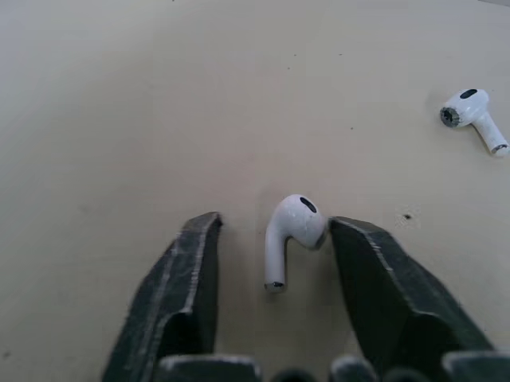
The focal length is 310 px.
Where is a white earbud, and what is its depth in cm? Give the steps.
Position in the image: (288, 234)
Endpoints: (264, 266), (315, 206)
Size in pixels = √((315 − 264)² + (266 − 206)²) = 79 px
Real size ≈ 2.4 cm
Depth = focal length × real size ÷ size in pixels = 310 × 2.4 ÷ 79 = 9.4 cm
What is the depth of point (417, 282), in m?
0.06
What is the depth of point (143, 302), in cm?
6.0
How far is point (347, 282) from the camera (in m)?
0.08
